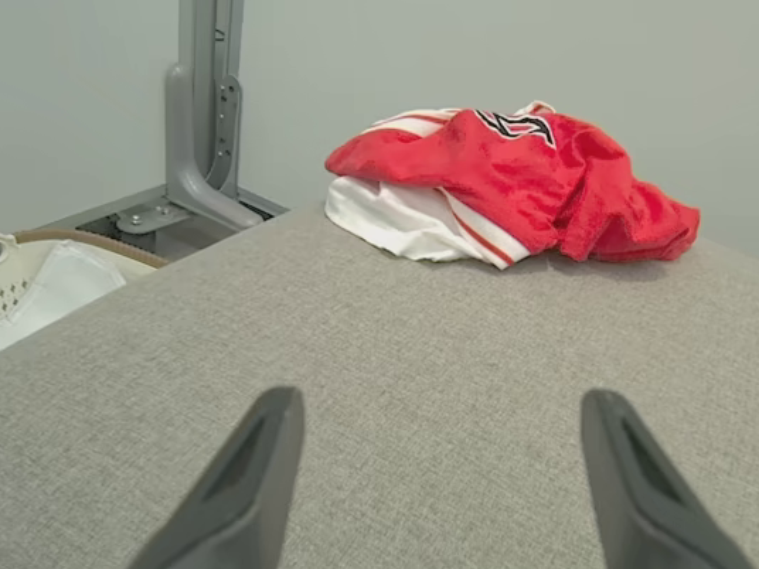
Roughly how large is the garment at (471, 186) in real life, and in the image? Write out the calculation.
Real size ≈ 17.9 cm
Edges: (329, 194), (635, 178)
Size in the image = √((635 − 329)² + (194 − 178)²) = 306 px
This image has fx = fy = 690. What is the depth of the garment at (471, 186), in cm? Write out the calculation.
Depth = focal length × real size / size in the image = 690 × 17.9 / 306 = 40.4 cm
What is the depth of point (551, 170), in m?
0.412
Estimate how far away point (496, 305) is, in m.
0.356
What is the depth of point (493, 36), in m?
0.798
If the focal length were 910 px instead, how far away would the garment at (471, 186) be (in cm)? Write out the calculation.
Depth = focal length × real size / size in the image = 910 × 17.9 / 306 = 53.2 cm
